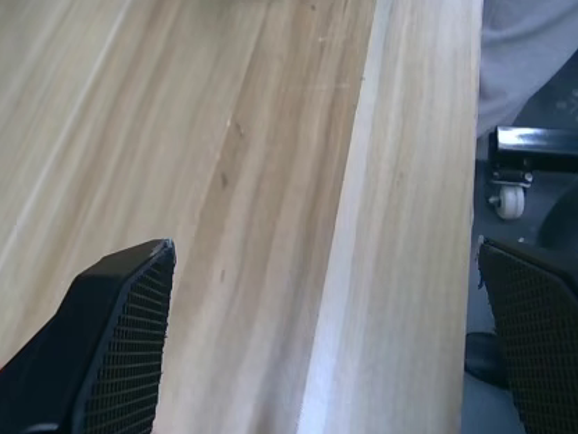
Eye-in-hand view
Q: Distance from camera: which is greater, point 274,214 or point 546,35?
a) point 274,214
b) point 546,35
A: b)
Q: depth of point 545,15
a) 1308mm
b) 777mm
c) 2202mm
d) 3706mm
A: b)
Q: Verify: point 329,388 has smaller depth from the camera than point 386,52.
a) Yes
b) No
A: a)
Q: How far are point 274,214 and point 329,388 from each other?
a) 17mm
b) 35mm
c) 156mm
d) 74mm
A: d)
